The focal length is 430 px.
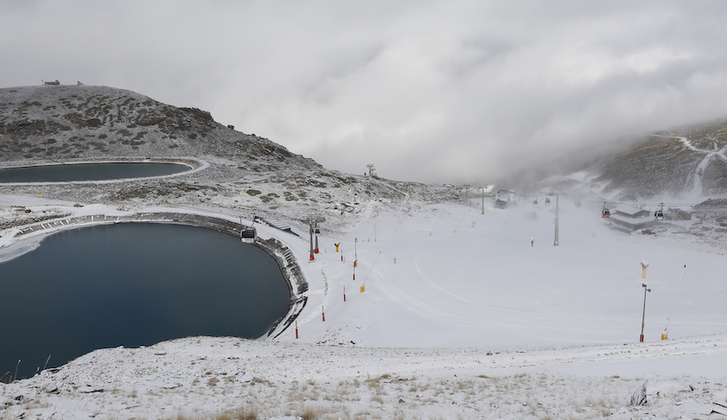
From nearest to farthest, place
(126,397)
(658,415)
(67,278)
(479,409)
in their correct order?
(658,415) → (479,409) → (126,397) → (67,278)

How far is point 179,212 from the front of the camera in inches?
2520

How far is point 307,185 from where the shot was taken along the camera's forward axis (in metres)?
79.7

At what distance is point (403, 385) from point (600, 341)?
55.6 ft

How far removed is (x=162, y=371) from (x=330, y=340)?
12252 mm

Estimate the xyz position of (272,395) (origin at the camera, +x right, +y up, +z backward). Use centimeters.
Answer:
(-248, -527, -1265)

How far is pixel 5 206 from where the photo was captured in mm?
59667

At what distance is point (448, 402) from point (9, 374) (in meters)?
27.3

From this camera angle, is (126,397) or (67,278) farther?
(67,278)

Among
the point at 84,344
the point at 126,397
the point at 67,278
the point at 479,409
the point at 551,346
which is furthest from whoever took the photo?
the point at 67,278

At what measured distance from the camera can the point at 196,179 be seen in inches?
3184

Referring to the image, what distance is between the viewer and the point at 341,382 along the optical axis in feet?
49.8

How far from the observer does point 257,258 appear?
50271 mm

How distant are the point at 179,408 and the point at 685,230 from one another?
68.1m

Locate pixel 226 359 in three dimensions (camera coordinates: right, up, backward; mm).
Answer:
(-6065, -6795, -20406)

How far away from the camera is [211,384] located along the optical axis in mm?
14425

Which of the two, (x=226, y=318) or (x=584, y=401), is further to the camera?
(x=226, y=318)

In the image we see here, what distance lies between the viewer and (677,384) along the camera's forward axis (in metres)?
10.6

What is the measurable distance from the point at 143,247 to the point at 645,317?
52.4 metres

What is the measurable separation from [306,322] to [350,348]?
28.1ft

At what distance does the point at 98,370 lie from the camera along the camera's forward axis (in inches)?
755

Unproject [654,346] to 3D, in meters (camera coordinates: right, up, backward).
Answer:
(14.01, -6.59, -19.07)

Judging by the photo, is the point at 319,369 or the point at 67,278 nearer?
the point at 319,369
